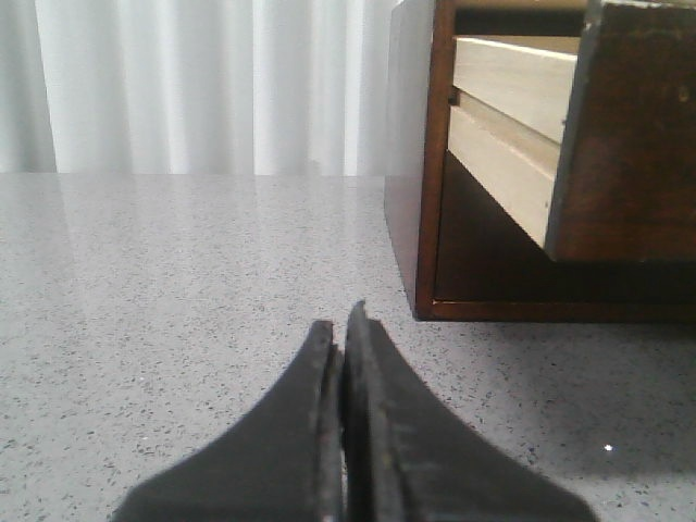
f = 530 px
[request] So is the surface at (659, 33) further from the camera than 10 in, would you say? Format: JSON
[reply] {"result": false}
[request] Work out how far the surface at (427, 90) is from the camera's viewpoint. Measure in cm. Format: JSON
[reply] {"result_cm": 31.6}
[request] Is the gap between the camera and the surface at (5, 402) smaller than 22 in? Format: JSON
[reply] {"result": true}
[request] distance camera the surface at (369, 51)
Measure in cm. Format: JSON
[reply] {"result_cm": 70.8}
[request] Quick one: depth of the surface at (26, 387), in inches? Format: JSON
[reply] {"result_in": 11.1}
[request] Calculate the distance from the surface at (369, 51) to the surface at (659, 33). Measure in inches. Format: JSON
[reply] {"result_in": 23.4}
